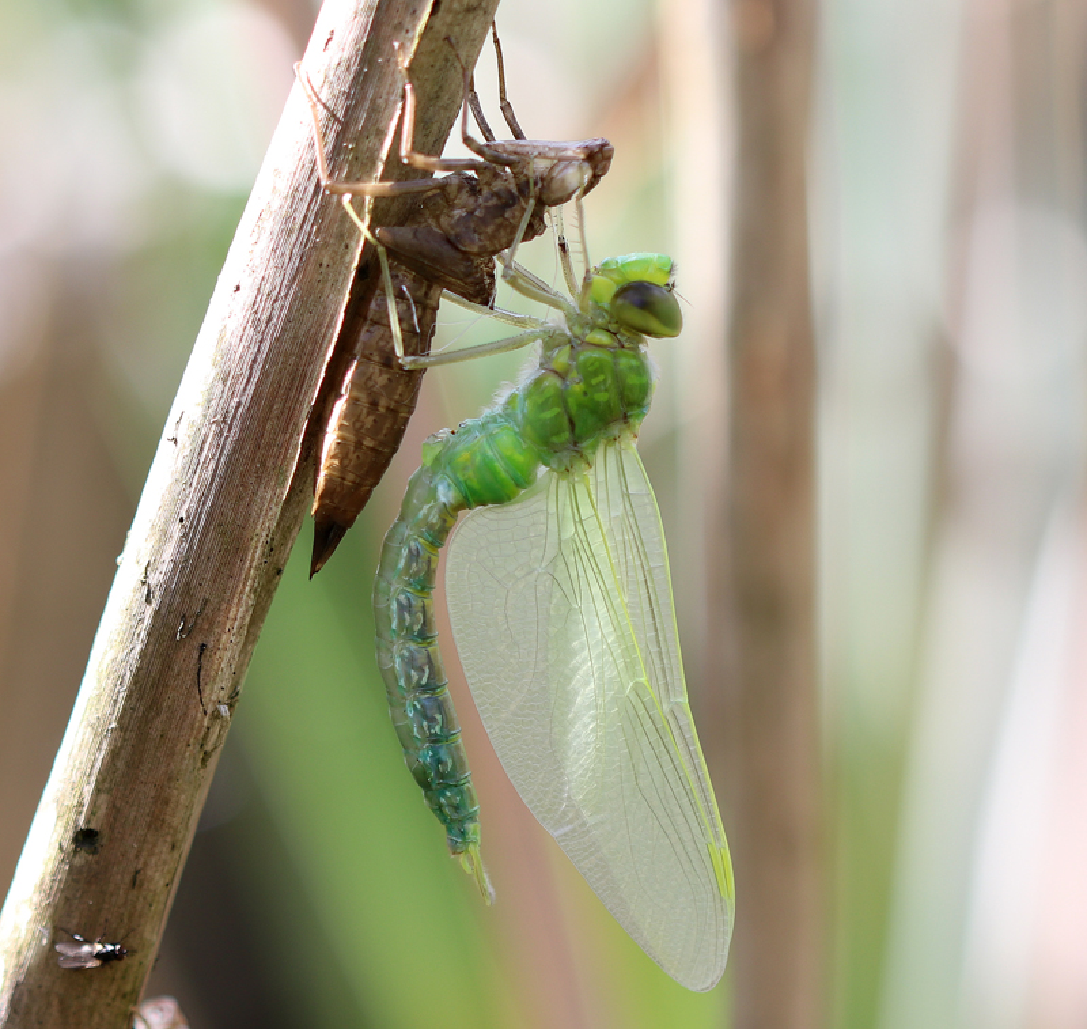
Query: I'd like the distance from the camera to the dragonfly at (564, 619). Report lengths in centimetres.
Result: Approximately 13 centimetres
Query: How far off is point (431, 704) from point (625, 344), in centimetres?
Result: Approximately 4 centimetres
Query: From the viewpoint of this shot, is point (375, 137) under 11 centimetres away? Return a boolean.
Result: True
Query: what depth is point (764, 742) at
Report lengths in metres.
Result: Approximately 0.15 metres
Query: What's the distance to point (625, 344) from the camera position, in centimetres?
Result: Approximately 12 centimetres
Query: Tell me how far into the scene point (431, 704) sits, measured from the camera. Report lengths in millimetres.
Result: Approximately 118 millimetres
